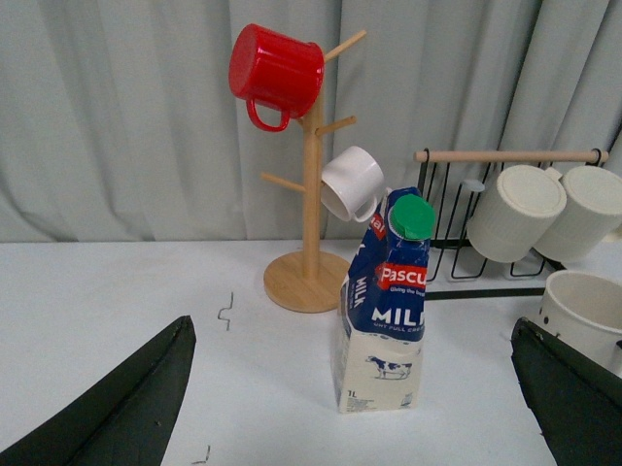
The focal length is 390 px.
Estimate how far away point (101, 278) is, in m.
0.533
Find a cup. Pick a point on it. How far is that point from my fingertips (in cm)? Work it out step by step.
Where the fingertips would meet: at (344, 320), depth ≈ 10.2 cm
Cup: at (275, 68), depth ≈ 33.9 cm
Forward = object depth - fingertip depth = 33.9 - 10.2 = 23.7 cm
Right of the fingertips ≈ -4.0 cm
Down from the fingertips ≈ -17.1 cm
Total distance = sqrt(forward^2 + right^2 + down^2) = sqrt(23.7^2 + (-4.0)^2 + (-17.1)^2) = 29.5 cm
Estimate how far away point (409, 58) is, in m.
0.455
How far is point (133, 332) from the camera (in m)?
0.446
